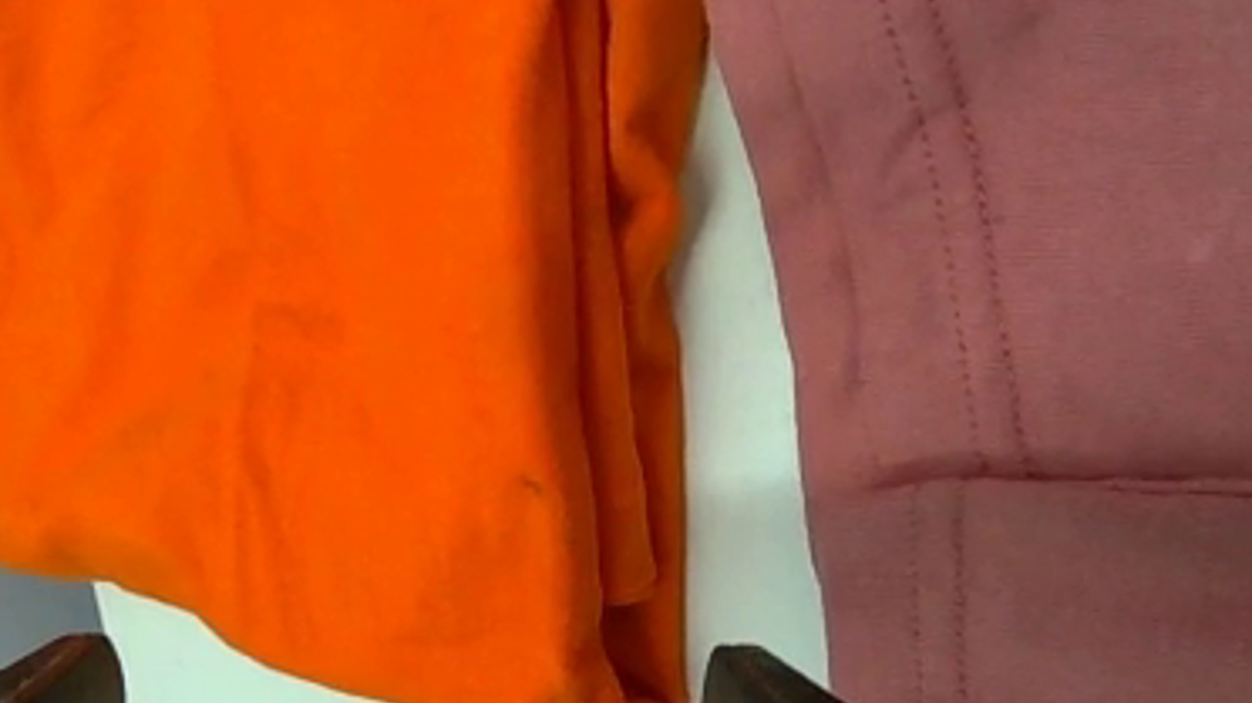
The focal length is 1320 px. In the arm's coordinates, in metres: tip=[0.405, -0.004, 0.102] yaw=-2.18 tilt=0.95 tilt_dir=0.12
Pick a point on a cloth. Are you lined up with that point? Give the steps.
Cloth: at (274, 15)
Spot straight below the gripper: (797, 532)
Gap right in the picture ≈ -0.100 m
Gap up in the picture ≈ 0.086 m
Picture right, in the arm's axes = (cos(yaw), sin(yaw)) = (cos(-2.18), sin(-2.18)) = (-0.572, -0.820)
Picture up, in the arm's axes = (-sin(yaw), cos(yaw)) = (0.820, -0.572)
Move = gap right * picture right + gap up * picture up = -0.100 * (-0.572, -0.820) + 0.086 * (0.820, -0.572) = (0.128, 0.033) m
Target = tip + move = (0.405, -0.004) + (0.128, 0.033) = (0.533, 0.029) m
Length of the move = sqrt(0.128^2 + 0.033^2) = 0.132 m
Lined up (within 0.02 m)? 0.132 >= 0.02, so no
